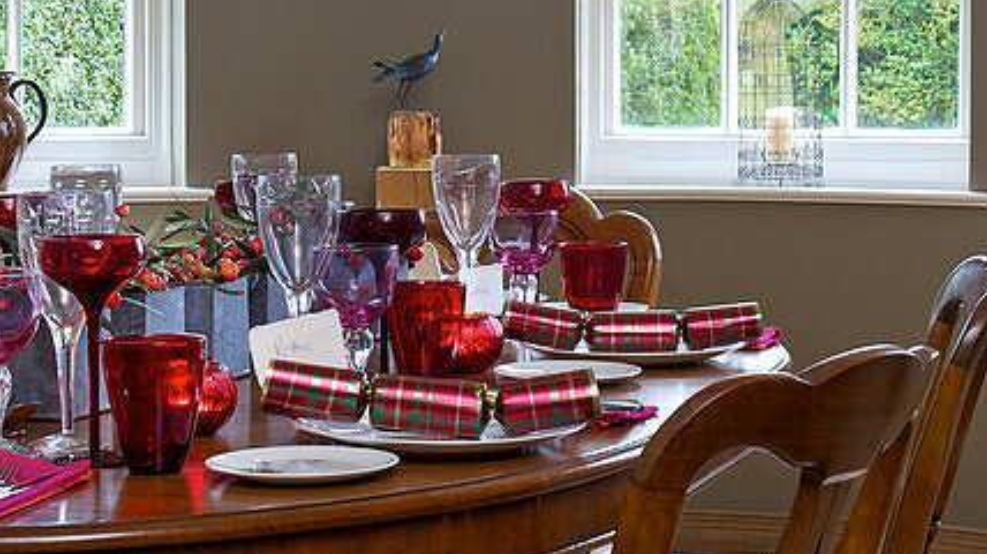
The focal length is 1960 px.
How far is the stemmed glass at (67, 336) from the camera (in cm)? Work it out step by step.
Edge pixels: (65, 189), (65, 458)
Physical size ≈ 30.0 cm
Size in the image = 458 − 189 = 269 px
Depth = focal length × physical size ÷ size in the image = 1960 × 30.0 ÷ 269 = 218.6 cm
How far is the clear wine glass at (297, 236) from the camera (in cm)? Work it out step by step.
Edge pixels: (297, 172), (292, 316)
Physical size ≈ 16.4 cm
Size in the image = √((297 − 292)² + (316 − 172)²) = 144 px
Depth = focal length × physical size ÷ size in the image = 1960 × 16.4 ÷ 144 = 223.2 cm
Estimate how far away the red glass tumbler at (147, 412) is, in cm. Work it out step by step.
Edge pixels: (153, 334), (153, 474)
Physical size ≈ 12.6 cm
Size in the image = 474 − 334 = 140 px
Depth = focal length × physical size ÷ size in the image = 1960 × 12.6 ÷ 140 = 176.4 cm
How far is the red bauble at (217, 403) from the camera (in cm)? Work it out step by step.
Edge pixels: (223, 363), (210, 436)
Physical size ≈ 7.6 cm
Size in the image = √((223 − 210)² + (436 − 363)²) = 74 px
Depth = focal length × physical size ÷ size in the image = 1960 × 7.6 ÷ 74 = 201.3 cm
